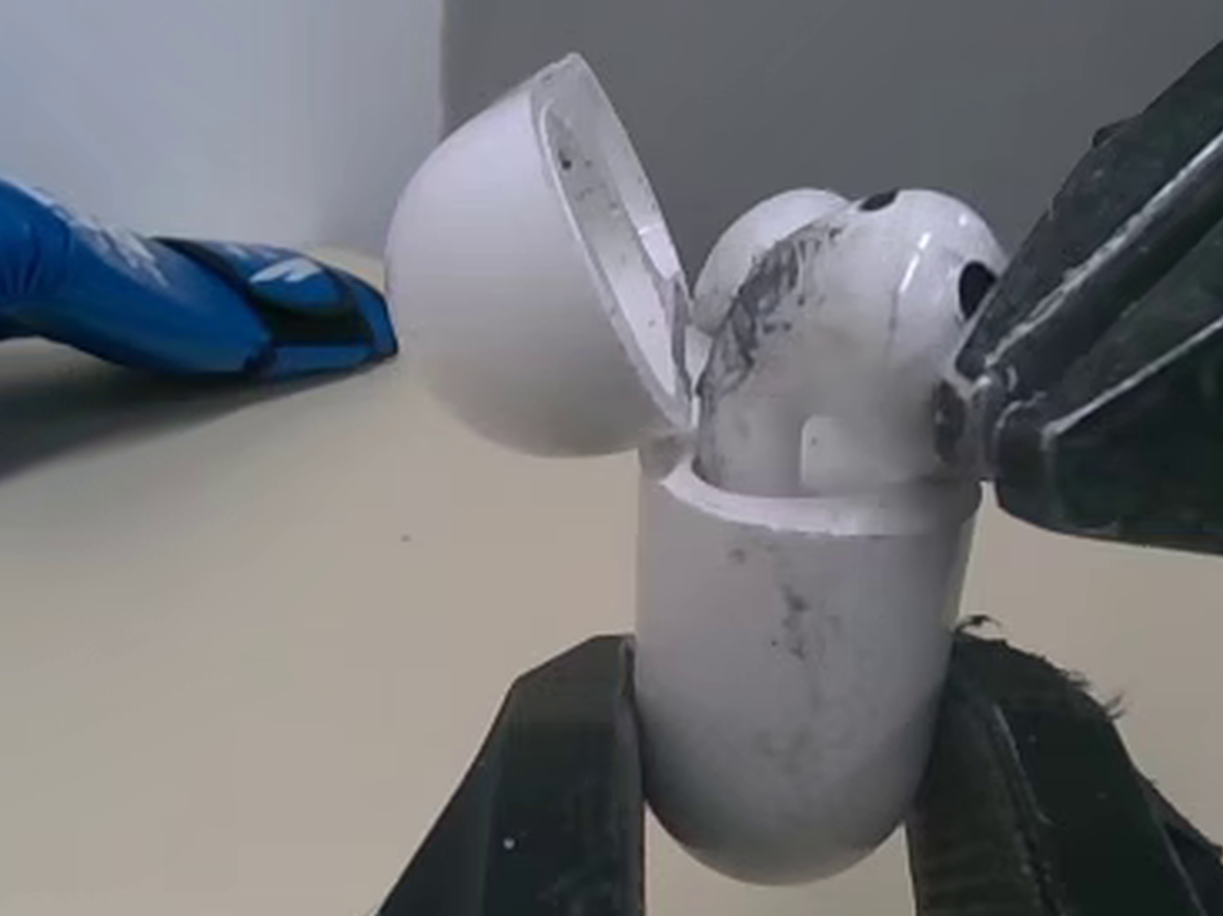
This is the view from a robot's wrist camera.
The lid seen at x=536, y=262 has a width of 0.017 metres.
